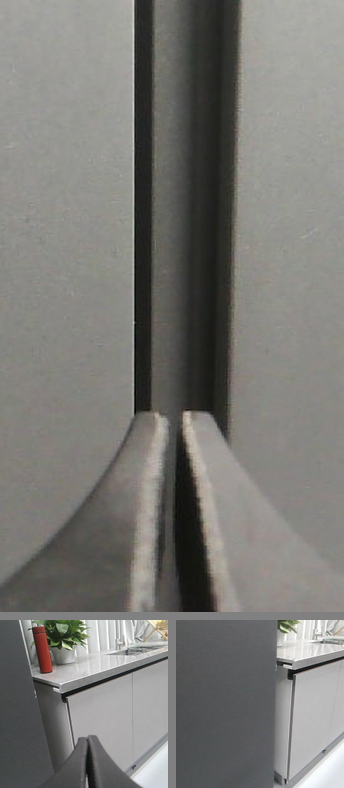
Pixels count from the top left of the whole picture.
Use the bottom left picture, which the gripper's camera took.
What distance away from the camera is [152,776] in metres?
1.33

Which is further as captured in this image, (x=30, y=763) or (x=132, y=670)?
(x=132, y=670)

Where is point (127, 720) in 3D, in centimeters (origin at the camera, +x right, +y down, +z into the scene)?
(27.4, 10.5, 108.4)

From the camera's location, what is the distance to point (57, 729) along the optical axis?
0.90 meters

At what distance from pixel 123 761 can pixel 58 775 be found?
3.893 ft

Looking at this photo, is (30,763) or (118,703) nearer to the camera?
(30,763)

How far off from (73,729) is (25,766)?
277 mm

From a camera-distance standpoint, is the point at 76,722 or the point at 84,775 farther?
the point at 76,722

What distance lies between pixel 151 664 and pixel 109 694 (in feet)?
1.48

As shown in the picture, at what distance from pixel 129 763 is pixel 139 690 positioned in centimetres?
53.1

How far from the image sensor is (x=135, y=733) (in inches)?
46.93

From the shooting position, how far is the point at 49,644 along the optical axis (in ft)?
3.69

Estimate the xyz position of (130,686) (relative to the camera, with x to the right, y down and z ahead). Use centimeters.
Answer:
(28.1, -10.8, 102.2)

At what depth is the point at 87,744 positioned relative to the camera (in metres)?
0.10

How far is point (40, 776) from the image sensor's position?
672mm

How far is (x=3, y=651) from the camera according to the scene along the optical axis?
492 mm

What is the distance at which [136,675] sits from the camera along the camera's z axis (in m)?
1.03
